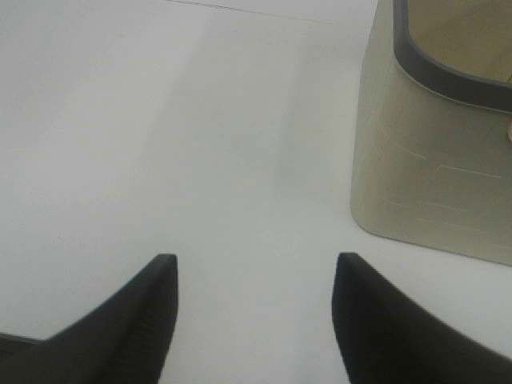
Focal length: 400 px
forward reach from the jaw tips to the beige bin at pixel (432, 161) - 19.7 centimeters.
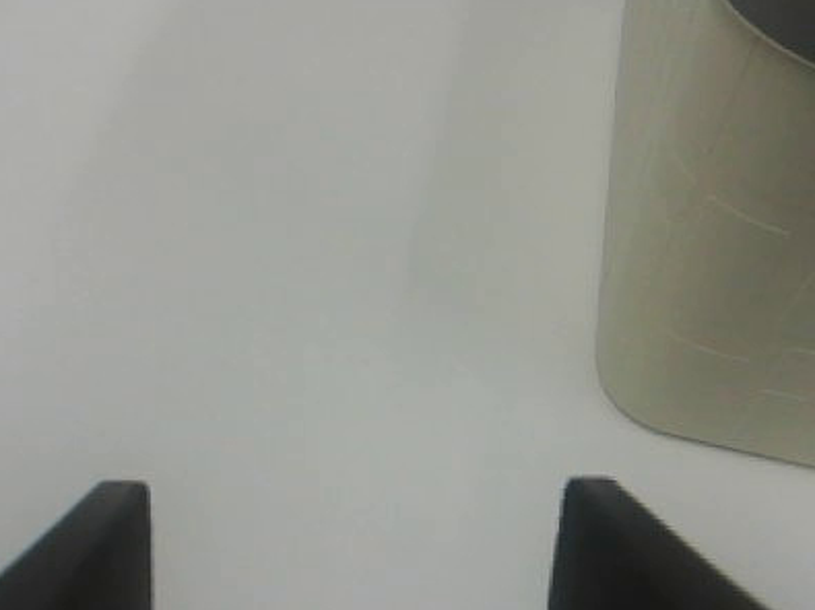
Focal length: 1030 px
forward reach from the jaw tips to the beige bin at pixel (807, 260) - 20.0 centimeters.
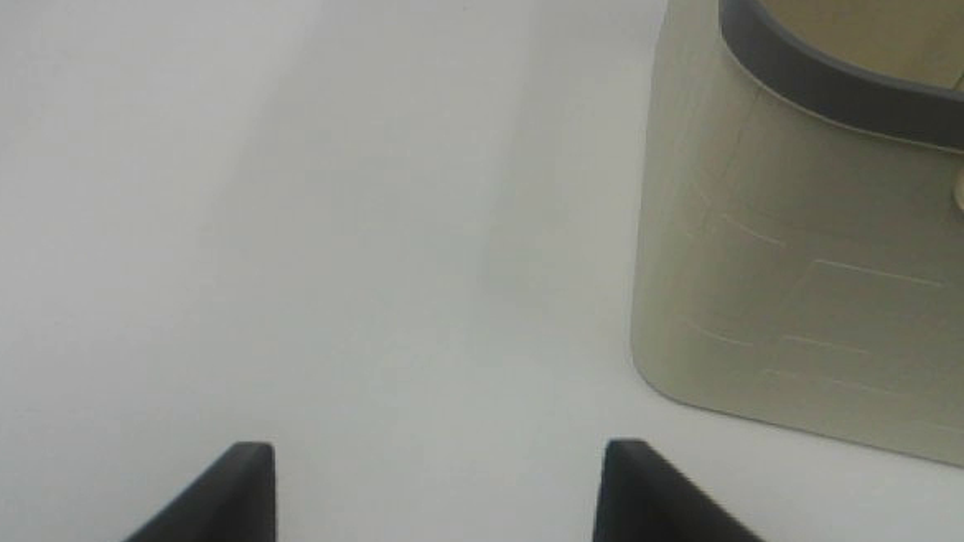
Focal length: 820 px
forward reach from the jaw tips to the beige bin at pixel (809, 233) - 19.1 centimeters.
